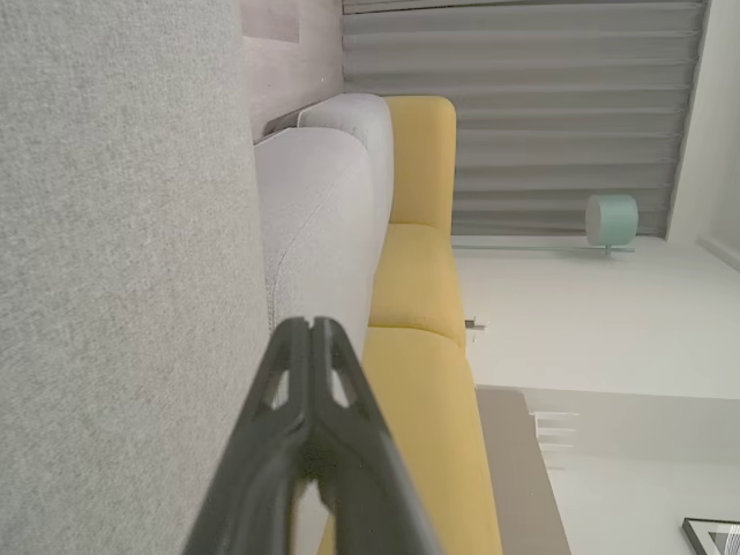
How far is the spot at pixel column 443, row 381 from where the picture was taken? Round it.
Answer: The z-distance from the camera to the spot at pixel column 443, row 381 is 152 cm.
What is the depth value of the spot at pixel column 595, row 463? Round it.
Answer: The image puts the spot at pixel column 595, row 463 at a depth of 212 cm.
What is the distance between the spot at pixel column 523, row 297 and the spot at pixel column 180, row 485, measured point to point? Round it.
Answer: The distance of the spot at pixel column 523, row 297 from the spot at pixel column 180, row 485 is about 277 cm.
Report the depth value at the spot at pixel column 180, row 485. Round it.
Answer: From where the picture was taken, the spot at pixel column 180, row 485 is about 25 cm away.
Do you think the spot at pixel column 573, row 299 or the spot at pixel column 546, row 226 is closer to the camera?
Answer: When the spot at pixel column 573, row 299 and the spot at pixel column 546, row 226 are compared by distance to the camera, the closer is the spot at pixel column 573, row 299.
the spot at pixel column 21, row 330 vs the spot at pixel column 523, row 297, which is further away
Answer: Of the spot at pixel column 21, row 330 and the spot at pixel column 523, row 297, the more distant from the viewpoint is the spot at pixel column 523, row 297.
